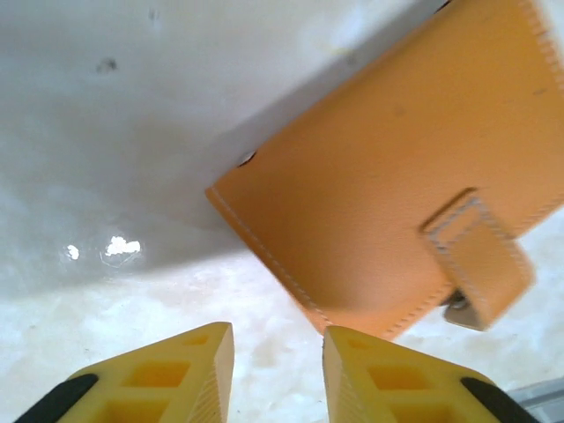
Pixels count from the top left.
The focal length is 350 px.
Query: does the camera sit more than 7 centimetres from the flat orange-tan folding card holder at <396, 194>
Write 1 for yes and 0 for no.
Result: 1
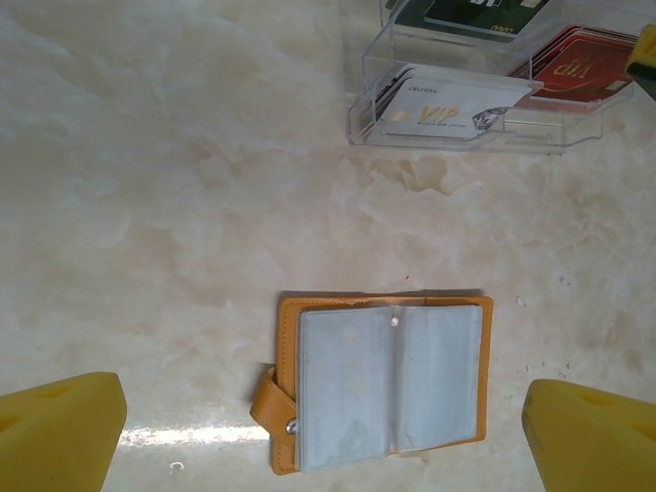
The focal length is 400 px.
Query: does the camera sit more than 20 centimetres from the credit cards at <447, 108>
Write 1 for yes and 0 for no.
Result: 1
